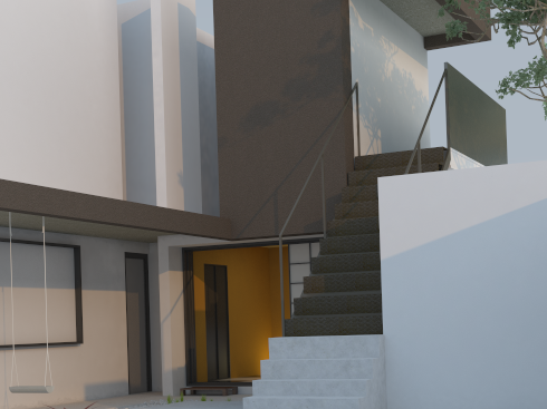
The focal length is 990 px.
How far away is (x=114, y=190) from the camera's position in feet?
45.3

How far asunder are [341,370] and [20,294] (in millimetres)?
4522

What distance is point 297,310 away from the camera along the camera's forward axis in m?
10.3

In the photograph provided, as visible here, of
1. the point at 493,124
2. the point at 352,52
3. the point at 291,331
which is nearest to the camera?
the point at 291,331

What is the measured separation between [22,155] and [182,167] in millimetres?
2566

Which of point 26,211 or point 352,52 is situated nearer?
point 26,211

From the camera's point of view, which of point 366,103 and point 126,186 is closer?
point 366,103

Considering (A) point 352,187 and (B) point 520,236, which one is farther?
(A) point 352,187

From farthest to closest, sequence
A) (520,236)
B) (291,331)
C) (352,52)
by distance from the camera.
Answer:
(352,52) > (291,331) > (520,236)

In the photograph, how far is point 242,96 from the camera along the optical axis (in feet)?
41.8

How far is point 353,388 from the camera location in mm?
8884

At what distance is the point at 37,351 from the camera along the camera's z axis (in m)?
11.9

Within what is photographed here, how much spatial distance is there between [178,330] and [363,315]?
4.17 m

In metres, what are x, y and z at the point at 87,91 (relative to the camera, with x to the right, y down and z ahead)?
(-2.51, -1.51, 13.44)

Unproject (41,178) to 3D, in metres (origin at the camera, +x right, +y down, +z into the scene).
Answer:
(-2.90, -0.32, 12.37)

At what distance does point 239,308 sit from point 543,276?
7012 mm

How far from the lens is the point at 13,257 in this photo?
11704 mm

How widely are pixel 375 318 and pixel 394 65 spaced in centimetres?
542

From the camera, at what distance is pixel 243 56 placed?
504 inches

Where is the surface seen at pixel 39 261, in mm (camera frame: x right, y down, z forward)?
(-2898, 702, 12131)

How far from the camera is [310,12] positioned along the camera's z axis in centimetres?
1244

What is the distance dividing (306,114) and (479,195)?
367 cm

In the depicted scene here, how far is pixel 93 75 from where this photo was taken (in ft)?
44.6
